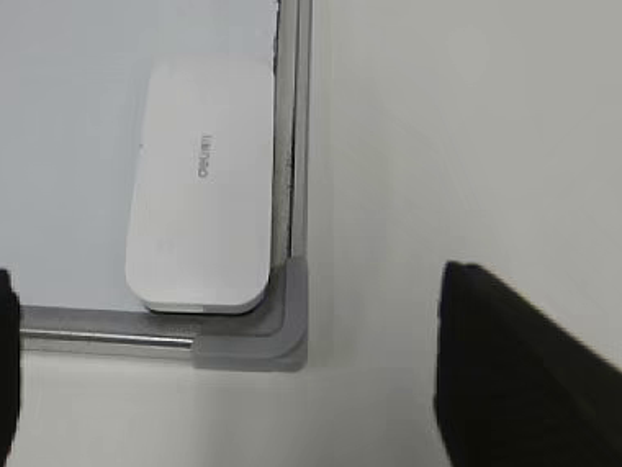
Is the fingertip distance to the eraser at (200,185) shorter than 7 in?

no

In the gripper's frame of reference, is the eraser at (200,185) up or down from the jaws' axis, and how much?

down 3.4 in

